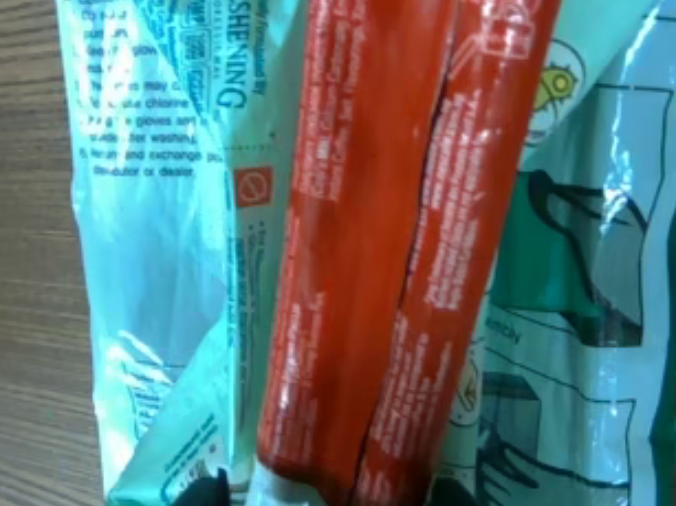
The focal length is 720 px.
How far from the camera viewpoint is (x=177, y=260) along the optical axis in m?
0.15

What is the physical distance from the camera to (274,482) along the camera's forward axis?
0.09 metres

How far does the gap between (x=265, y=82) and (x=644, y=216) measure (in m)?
0.06

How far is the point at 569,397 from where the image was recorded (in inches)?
4.52

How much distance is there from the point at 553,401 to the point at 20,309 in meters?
0.16

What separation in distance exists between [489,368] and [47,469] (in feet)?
0.53

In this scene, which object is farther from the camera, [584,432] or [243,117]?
[584,432]

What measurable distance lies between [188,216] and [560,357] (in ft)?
0.26

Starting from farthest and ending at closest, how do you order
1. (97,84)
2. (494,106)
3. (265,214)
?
(97,84)
(265,214)
(494,106)

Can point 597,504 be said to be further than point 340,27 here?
Yes

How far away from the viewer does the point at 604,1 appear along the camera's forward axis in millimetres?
86

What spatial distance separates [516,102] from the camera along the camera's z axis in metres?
0.07

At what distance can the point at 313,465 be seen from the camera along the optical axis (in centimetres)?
9.0

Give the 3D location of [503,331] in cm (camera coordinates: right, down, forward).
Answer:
(2.8, 1.3, 12.2)

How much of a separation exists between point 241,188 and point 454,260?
3.1 centimetres

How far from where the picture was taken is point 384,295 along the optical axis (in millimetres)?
81

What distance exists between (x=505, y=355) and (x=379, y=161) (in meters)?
0.06

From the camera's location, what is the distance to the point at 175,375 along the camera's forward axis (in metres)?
0.16

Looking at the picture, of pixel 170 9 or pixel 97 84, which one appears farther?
pixel 97 84

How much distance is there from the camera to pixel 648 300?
0.11 metres

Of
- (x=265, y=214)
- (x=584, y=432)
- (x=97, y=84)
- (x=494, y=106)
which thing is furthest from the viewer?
(x=97, y=84)

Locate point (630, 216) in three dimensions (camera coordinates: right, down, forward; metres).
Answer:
(0.043, -0.005, 0.104)

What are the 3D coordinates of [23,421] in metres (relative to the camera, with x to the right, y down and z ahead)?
(-0.099, 0.053, 0.223)
